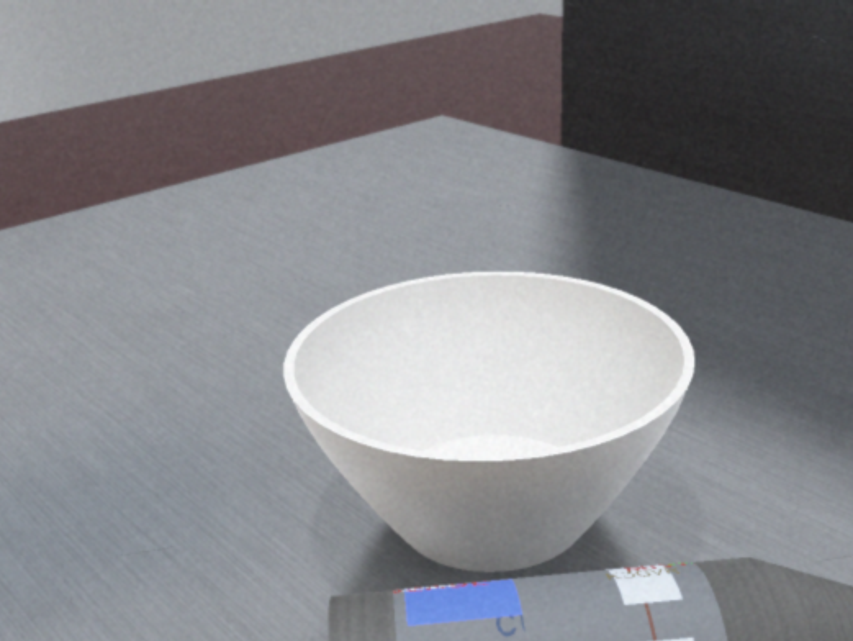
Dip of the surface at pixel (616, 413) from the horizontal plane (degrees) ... 61
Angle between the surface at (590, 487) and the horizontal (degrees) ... 65
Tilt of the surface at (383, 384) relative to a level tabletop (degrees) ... 63
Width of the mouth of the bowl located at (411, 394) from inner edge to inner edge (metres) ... 0.119
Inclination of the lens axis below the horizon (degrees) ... 25
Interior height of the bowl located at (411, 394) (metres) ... 0.052
